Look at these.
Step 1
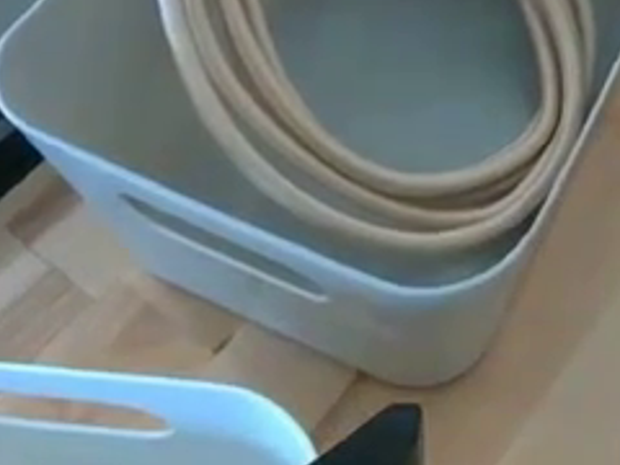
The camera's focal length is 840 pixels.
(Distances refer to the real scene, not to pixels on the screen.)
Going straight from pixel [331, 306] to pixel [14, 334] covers 0.118 meters.
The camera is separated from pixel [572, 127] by 0.263 meters.
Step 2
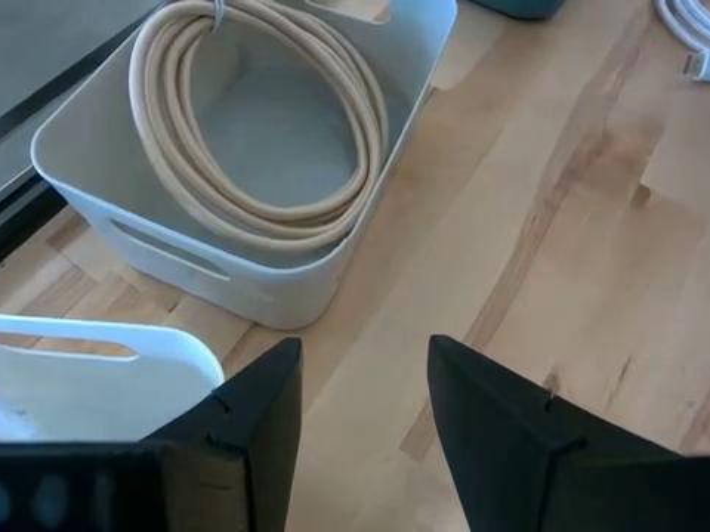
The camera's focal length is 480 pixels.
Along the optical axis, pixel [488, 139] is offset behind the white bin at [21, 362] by 0.142 meters.
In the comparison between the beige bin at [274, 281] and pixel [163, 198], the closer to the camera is the beige bin at [274, 281].
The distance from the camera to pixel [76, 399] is 0.190 meters.
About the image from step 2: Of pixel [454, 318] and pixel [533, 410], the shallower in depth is pixel [533, 410].
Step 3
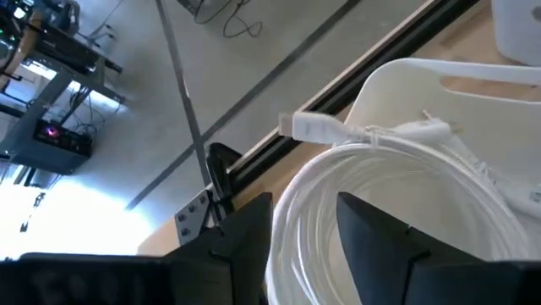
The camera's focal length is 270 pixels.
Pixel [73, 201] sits 2.142 meters from the camera.
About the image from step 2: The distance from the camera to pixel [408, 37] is 0.282 meters.
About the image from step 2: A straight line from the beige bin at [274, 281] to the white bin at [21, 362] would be 0.105 meters long.
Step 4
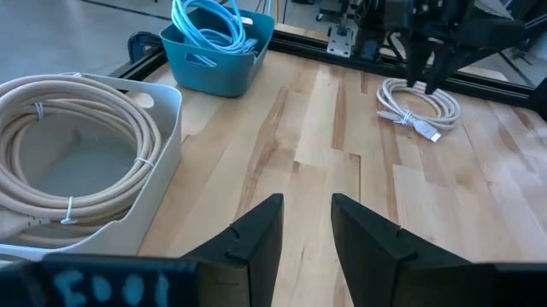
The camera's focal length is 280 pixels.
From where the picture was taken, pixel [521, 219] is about 0.335 meters away.
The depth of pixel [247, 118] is 0.412 meters.
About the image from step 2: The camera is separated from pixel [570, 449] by 0.060 meters.
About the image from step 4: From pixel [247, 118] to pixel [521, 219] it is 0.376 meters.
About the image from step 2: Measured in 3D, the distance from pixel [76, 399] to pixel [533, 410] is 0.188 meters.
